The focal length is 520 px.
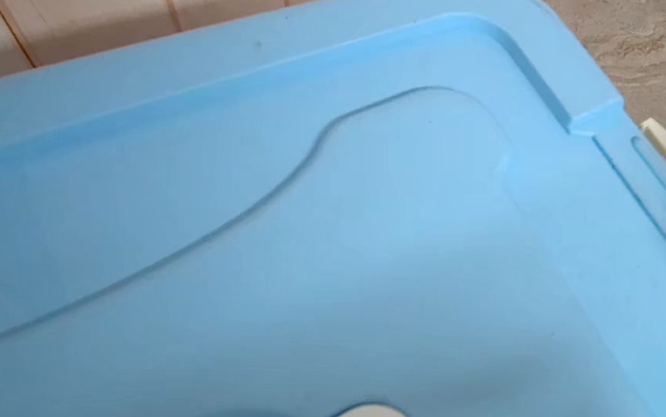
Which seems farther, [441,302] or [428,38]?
[428,38]

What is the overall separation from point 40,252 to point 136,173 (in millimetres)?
25

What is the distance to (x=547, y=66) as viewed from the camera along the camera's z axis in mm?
157

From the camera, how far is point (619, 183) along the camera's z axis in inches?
5.60

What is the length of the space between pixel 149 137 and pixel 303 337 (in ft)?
0.213

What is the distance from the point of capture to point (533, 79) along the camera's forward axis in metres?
0.158

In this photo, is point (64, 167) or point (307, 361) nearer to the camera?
point (307, 361)

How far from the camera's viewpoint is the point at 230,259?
5.29 inches

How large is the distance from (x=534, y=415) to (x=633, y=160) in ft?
0.269

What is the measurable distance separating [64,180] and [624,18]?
0.453m

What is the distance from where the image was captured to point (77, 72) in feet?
0.512

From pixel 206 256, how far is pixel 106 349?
0.085 feet

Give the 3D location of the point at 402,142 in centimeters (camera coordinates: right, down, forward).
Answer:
(2.0, -1.8, 14.9)

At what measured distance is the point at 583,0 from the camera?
43.3 cm

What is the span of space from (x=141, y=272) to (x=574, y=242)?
0.107 metres

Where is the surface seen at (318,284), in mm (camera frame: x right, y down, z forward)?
(-2, 17, 130)

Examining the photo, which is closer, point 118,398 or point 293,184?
point 118,398

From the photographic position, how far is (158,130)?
0.497ft

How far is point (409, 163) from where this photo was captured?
0.477 ft

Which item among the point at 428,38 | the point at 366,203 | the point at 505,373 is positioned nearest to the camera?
the point at 505,373

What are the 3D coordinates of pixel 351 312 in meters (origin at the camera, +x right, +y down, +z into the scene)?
(0.005, 0.023, 0.127)

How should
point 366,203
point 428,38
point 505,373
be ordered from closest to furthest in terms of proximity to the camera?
point 505,373 → point 366,203 → point 428,38

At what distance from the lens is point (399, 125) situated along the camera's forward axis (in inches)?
5.96
